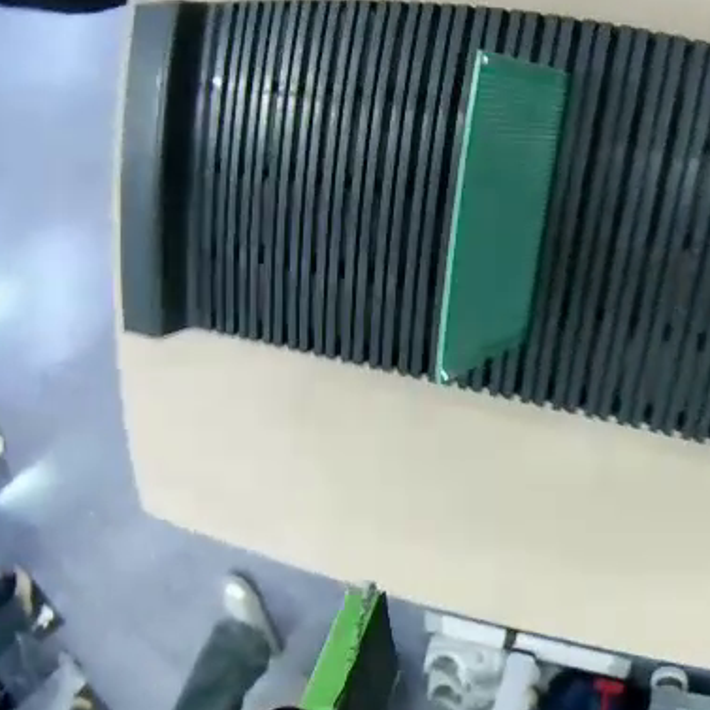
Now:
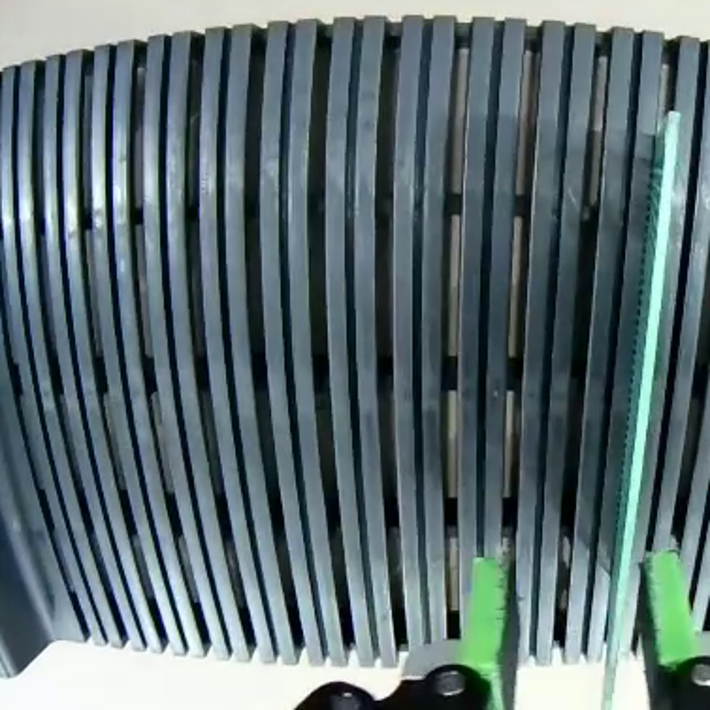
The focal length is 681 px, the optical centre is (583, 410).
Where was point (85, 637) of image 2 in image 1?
[209, 326]
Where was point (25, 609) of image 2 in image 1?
[181, 300]
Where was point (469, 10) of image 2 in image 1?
[489, 2]
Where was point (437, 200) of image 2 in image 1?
[446, 98]
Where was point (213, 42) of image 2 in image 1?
[350, 8]
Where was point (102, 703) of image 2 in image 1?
[205, 393]
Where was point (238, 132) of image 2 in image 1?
[356, 54]
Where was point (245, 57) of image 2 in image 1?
[365, 17]
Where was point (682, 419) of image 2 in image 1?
[566, 238]
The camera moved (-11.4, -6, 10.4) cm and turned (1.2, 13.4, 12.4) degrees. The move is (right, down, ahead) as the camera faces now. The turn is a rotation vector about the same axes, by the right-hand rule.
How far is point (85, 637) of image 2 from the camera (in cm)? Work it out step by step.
In image 1: (209, 326)
Lens distortion: too large to triangulate
Depth by eye ≈ 17.2 cm
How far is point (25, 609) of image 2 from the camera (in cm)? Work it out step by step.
In image 1: (181, 300)
Lens distortion: too large to triangulate
Depth by eye ≈ 15.6 cm
